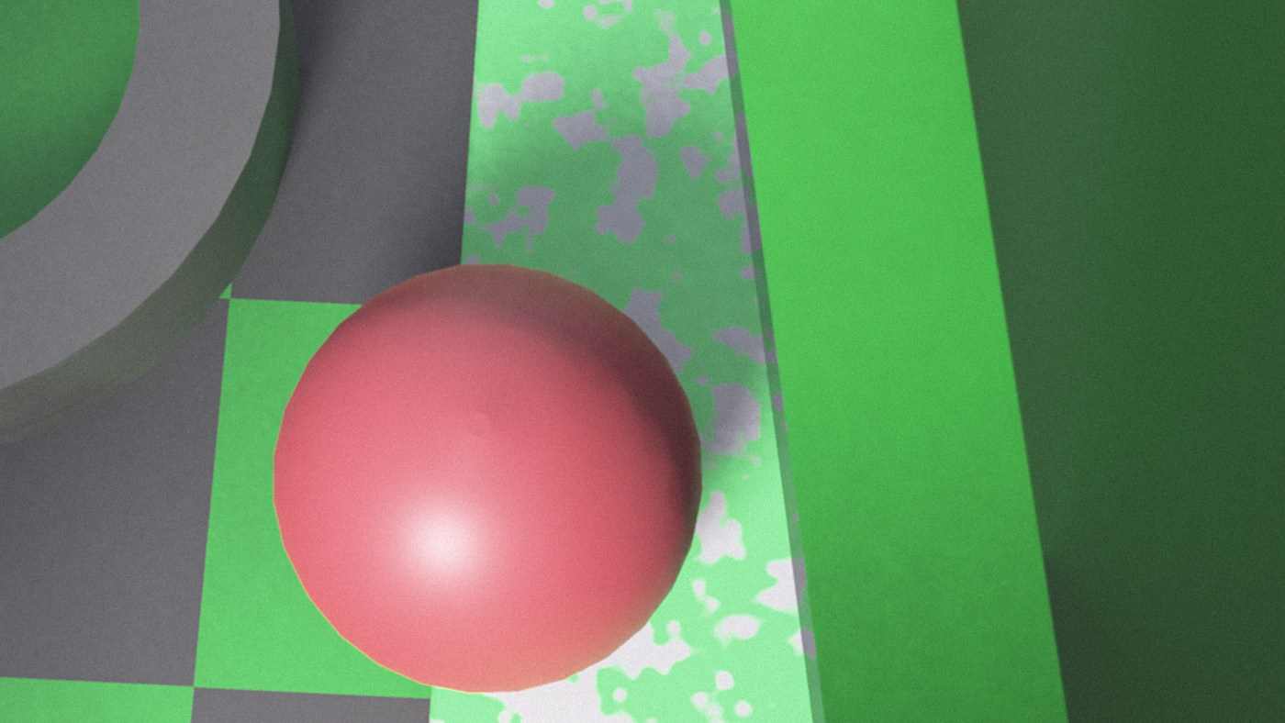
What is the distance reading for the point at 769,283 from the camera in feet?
3.822

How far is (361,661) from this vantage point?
375 mm

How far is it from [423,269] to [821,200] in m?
0.794

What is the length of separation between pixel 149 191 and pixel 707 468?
0.088 m

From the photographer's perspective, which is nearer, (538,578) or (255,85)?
(538,578)

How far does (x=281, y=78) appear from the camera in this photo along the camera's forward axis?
38.1 centimetres

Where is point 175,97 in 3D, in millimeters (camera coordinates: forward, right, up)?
(372, -65, 37)

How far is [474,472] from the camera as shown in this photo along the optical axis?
0.325m

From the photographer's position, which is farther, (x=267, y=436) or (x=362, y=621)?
(x=267, y=436)

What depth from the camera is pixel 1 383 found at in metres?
0.361

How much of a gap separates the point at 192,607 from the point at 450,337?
2.79 inches

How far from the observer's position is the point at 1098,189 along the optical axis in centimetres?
94.8

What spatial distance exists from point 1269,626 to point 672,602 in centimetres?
44.1

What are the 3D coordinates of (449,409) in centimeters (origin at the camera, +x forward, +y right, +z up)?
(32.7, -2.4, -0.6)

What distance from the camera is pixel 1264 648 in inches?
31.04

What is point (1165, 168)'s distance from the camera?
2.780ft

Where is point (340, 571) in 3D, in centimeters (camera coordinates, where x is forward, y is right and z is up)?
(33.4, -3.8, -2.6)

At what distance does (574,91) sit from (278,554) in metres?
0.082

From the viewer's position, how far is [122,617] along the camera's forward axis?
0.377 m

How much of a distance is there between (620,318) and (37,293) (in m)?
0.082

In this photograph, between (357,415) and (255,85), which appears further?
(255,85)
